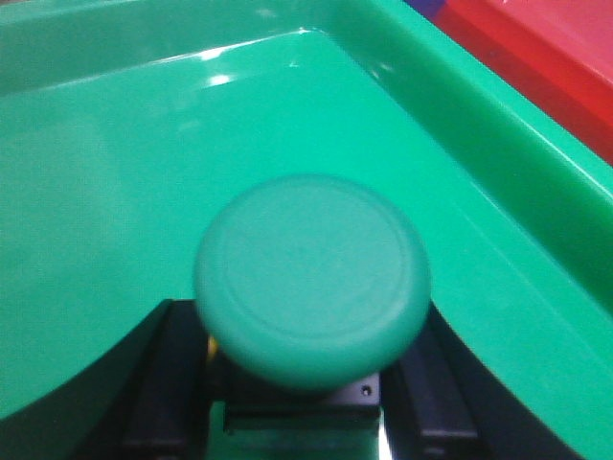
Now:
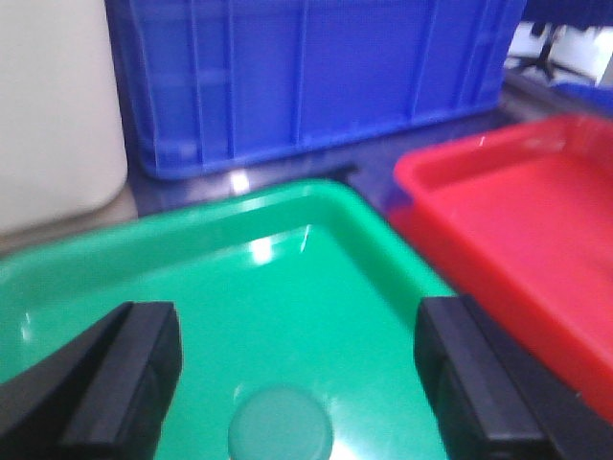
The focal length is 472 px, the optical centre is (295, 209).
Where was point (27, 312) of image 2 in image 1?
out of view
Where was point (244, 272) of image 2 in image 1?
[207, 92]
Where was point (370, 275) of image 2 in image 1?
[396, 93]
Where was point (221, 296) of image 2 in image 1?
[172, 124]
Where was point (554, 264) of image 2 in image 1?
out of view
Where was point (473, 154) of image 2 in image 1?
out of view
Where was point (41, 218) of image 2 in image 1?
out of view
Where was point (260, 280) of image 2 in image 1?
[231, 102]
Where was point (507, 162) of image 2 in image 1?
out of view
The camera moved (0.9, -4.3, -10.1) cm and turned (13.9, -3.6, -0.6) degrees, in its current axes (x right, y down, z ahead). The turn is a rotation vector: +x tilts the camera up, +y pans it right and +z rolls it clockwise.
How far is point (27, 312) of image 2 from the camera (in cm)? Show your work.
Match in image 1: out of view, so can't triangulate
Depth ≈ 29.0 cm
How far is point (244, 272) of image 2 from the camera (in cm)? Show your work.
Match in image 1: (207, 92)
Lens distortion: small
Without the rotation = (207, 92) rotated by (-13.9, 3.6, 0.6) degrees = (240, 209)
Parallax in y = 209 − 272 = -63 px
Pixels from centre = 209 − 209 = 0 px
Depth = (focal length × move down − pixels from centre × move ahead) ÷ parallax = (472 × (-4.3) − 0 × (-10.1)) ÷ (-63) = (-2029.6 − 0) ÷ (-63) = -2029.6 ÷ (-63) = 32.2 cm
